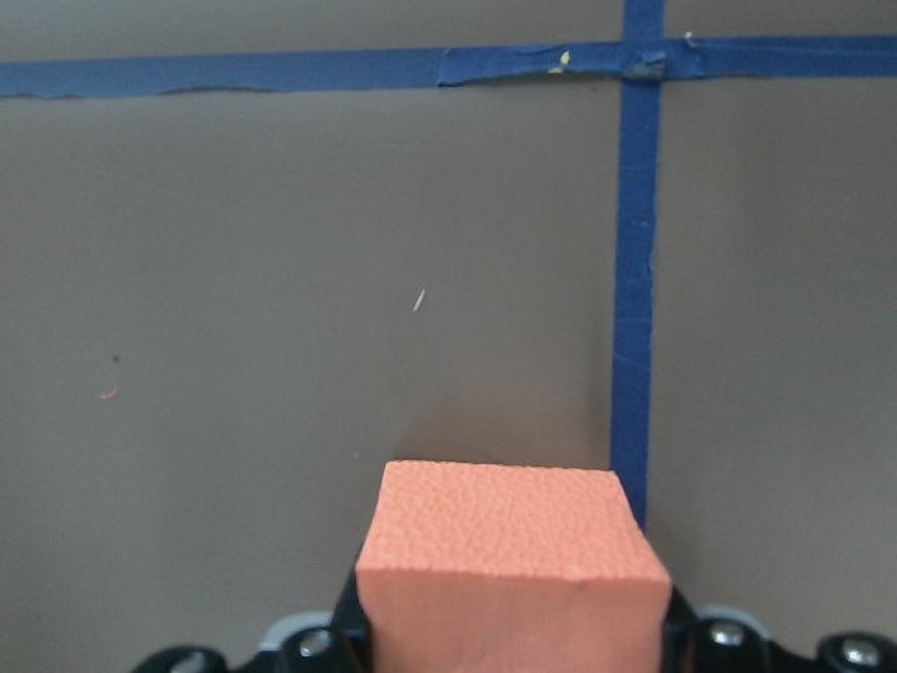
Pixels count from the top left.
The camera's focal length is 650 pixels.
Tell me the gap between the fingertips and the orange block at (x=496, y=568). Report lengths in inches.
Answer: approx 2.0 inches
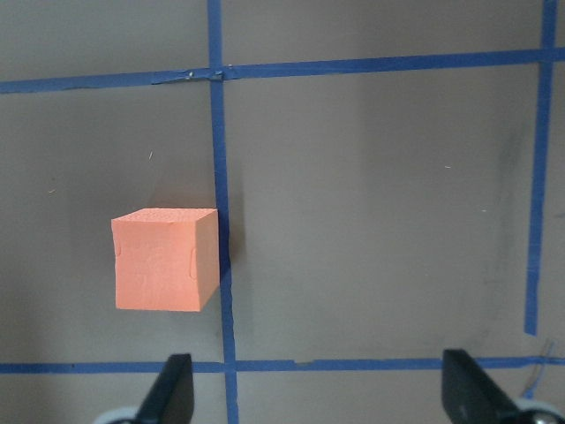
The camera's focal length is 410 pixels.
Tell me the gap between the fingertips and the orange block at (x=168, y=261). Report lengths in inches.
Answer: approx 5.6 inches
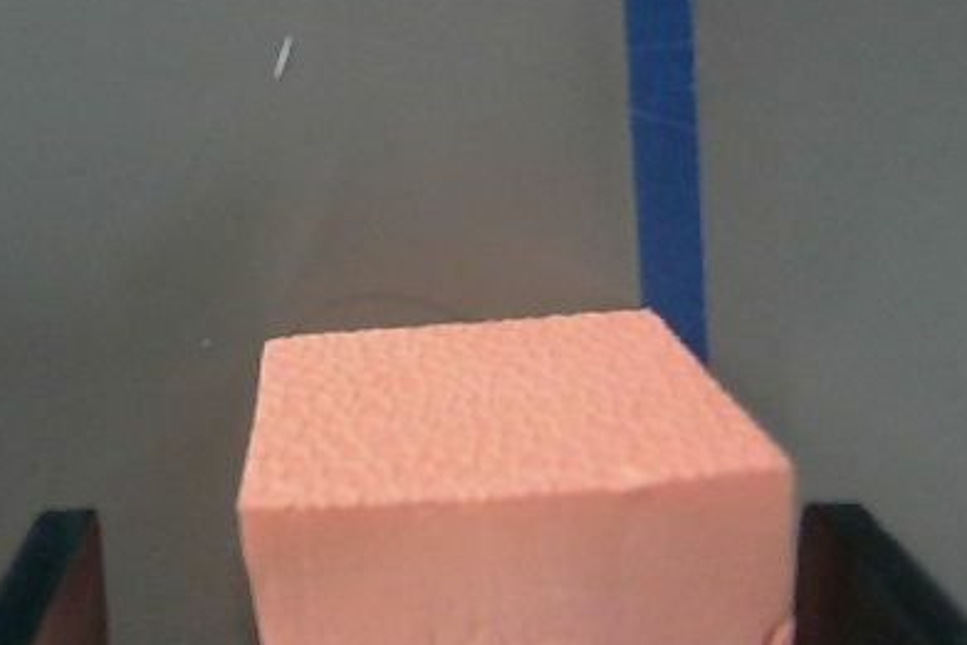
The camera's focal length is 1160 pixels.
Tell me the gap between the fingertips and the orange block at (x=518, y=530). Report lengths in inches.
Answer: approx 1.6 inches
